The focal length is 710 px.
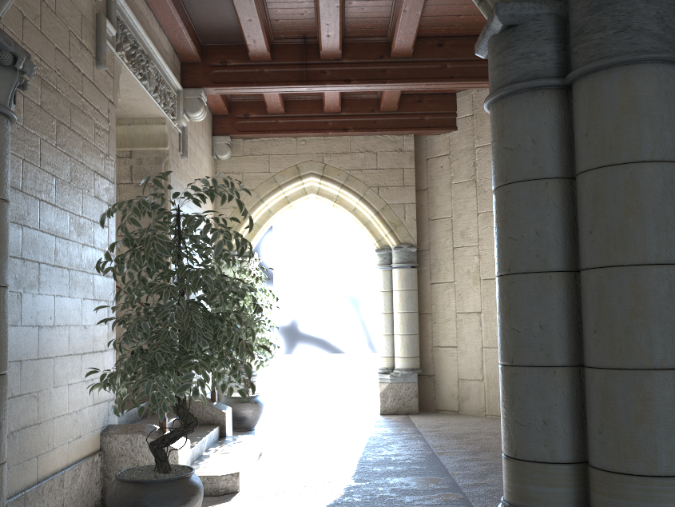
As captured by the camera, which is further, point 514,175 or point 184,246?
point 184,246

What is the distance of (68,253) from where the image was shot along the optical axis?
3.36 metres

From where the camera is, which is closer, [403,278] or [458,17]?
[458,17]

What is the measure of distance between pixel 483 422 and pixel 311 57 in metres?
3.63

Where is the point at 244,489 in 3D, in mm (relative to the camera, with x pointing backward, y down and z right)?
(-4055, 1363, -542)

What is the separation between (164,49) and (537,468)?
4632mm

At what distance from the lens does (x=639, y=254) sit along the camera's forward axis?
159 centimetres

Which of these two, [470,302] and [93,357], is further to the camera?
[470,302]

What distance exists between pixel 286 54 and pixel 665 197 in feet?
15.7

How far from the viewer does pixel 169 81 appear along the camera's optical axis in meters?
5.51

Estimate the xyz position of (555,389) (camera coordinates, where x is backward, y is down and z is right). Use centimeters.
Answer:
(-171, 33, 53)

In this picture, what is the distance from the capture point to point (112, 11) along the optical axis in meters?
4.05

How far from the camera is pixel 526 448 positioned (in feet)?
5.70

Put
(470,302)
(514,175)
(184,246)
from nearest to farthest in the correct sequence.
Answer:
(514,175) → (184,246) → (470,302)

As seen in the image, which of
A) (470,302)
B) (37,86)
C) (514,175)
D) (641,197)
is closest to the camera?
(641,197)

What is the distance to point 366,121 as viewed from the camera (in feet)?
24.5

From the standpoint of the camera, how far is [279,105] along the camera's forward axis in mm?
7196

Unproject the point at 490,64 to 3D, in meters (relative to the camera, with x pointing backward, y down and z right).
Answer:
(-1.92, -0.51, 0.41)

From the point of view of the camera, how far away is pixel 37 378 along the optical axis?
2.97 metres

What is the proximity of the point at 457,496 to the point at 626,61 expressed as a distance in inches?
109

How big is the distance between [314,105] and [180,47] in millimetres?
2071

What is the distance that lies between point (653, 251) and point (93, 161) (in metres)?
2.99

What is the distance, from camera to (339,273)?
9301 millimetres
